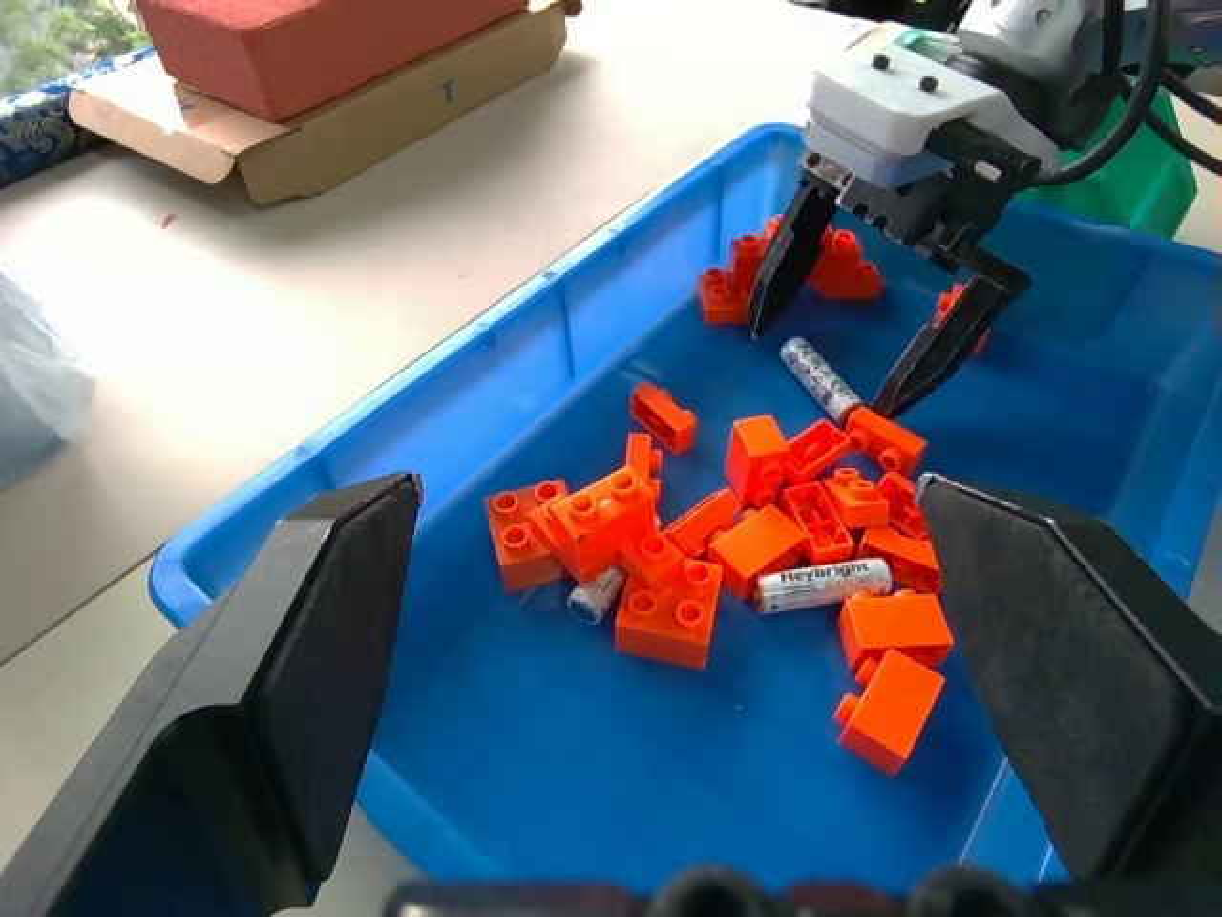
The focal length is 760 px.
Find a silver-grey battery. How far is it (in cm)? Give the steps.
Position in the image: (808, 587)
Edges: (756, 595), (890, 574)
Size in pixels = √((890 − 756)² + (595 − 574)²) = 136 px
True size ≈ 4.4 cm
Depth = focal length × true size ÷ size in pixels = 760 × 4.4 ÷ 136 = 24.6 cm
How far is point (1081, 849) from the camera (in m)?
0.066
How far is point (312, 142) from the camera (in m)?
0.418
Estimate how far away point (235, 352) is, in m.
0.345
